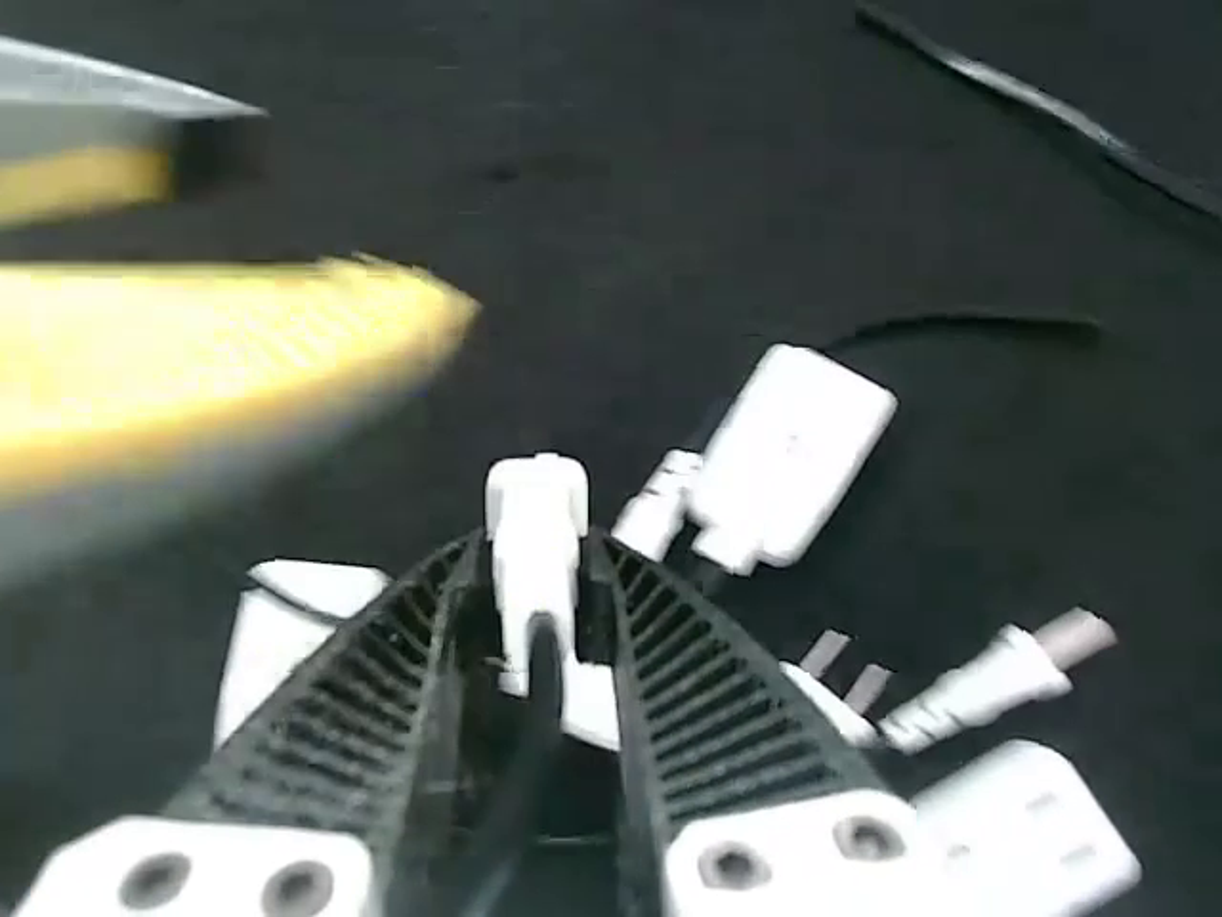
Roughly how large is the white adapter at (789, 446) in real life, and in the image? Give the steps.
Physical size ≈ 5.8 cm
Endpoints: (717, 563), (840, 365)
Apparent size = √((840 - 717)² + (563 - 365)²) = 233 px
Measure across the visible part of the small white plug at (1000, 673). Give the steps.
Physical size ≈ 5.4 cm
Endpoints: (882, 720), (1111, 630)
Apparent size = √((1111 - 882)² + (720 - 630)²) = 246 px
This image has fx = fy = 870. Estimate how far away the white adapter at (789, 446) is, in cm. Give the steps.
Distance = focal length · physical size / apparent size = 870 · 5.8 / 233 = 21.7 cm
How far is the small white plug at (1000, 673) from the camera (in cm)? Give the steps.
Distance = focal length · physical size / apparent size = 870 · 5.4 / 246 = 19.1 cm
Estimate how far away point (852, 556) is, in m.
0.221
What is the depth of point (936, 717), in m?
0.199
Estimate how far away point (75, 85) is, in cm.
12.2
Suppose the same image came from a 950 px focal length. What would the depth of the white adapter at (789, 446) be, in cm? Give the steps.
Distance = focal length · physical size / apparent size = 950 · 5.8 / 233 = 23.6 cm
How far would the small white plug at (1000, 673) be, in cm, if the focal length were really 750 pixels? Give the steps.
Distance = focal length · physical size / apparent size = 750 · 5.4 / 246 = 16.5 cm
